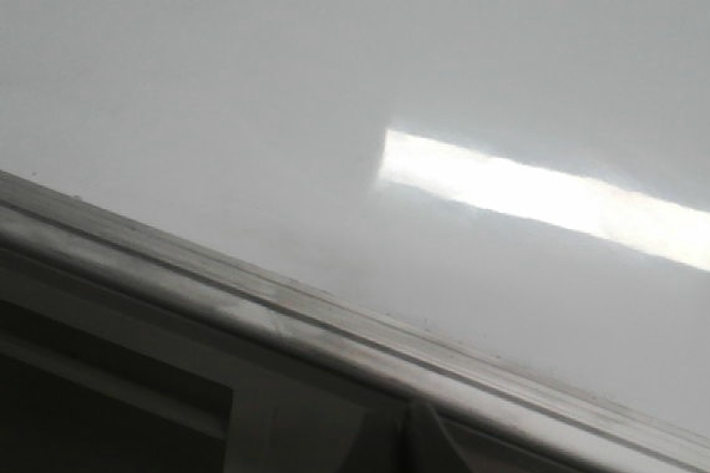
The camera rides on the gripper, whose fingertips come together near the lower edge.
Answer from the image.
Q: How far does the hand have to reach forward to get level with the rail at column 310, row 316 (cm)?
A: The rail at column 310, row 316 is 7.6 cm ahead.
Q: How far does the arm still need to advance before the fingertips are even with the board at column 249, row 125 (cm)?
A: Roughly 11.6 cm.
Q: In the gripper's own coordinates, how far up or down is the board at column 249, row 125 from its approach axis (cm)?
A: For the arm to point straight at the board at column 249, row 125, its up/down shift in gripper coordinates is 4.9 cm up.
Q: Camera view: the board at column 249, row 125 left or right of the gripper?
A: Left, as far as I can tell.
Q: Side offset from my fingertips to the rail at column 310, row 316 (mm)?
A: For the rail at column 310, row 316: 28 mm to the left.
